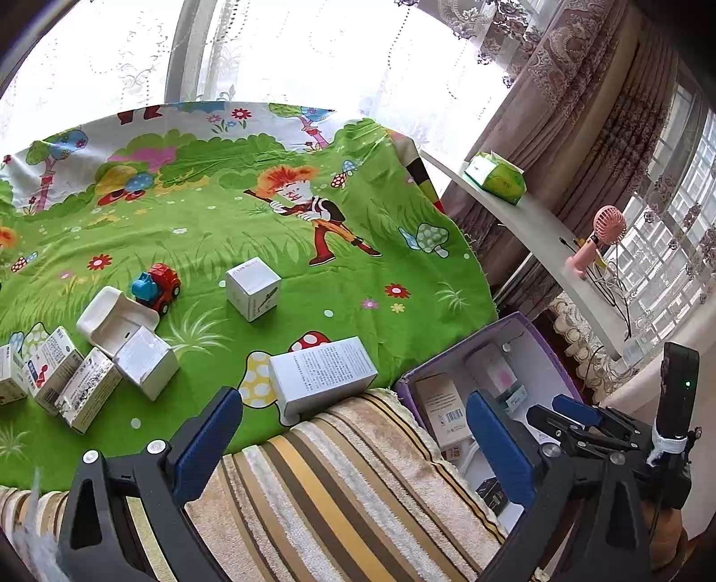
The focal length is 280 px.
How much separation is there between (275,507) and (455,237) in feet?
1.441

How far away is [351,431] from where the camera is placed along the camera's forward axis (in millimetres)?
179

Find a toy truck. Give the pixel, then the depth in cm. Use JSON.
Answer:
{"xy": [157, 287], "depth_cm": 22.5}

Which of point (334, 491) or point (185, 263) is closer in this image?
point (334, 491)

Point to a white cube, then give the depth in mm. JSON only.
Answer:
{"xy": [253, 289], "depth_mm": 243}

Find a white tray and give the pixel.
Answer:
(110,316)

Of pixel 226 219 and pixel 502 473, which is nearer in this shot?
pixel 502 473

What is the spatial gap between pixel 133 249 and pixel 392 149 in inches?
17.69

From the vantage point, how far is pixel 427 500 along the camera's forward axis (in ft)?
0.442

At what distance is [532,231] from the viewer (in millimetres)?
506

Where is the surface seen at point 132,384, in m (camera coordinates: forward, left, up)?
(0.181, 0.197, -0.067)

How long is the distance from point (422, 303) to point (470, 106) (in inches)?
30.46

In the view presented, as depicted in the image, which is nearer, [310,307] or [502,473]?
[502,473]

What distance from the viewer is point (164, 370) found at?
0.186 metres

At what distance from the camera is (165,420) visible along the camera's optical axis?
0.177m

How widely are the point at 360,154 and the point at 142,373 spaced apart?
49.5 cm

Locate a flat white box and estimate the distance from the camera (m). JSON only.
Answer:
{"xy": [322, 374], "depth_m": 0.216}

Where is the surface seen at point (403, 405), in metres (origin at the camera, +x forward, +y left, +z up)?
(0.258, -0.050, -0.094)

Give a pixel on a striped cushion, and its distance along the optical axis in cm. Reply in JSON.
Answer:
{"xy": [358, 493], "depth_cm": 13.3}

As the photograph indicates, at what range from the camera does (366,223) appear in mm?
429

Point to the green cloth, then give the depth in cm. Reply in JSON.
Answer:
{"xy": [278, 233], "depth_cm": 37.0}

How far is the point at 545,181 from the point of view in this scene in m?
0.873

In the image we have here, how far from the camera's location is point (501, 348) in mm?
469
